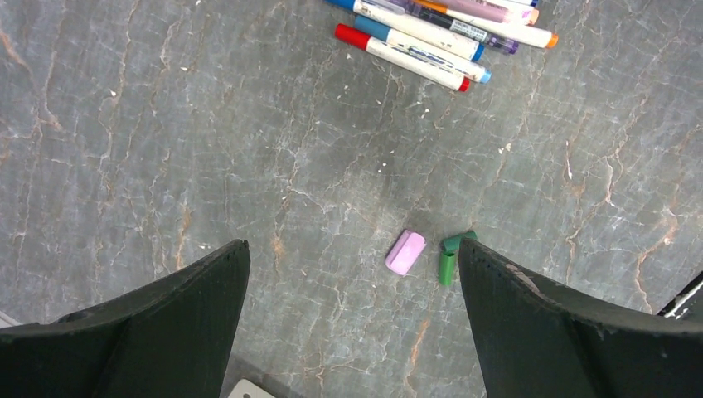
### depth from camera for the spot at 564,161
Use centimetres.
31 cm.

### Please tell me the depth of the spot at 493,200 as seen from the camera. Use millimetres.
327 mm.

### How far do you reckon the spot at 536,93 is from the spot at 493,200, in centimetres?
10 cm.

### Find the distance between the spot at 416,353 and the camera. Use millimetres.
368 mm.

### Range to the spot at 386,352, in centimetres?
37 cm.

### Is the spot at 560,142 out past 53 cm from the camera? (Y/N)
N.

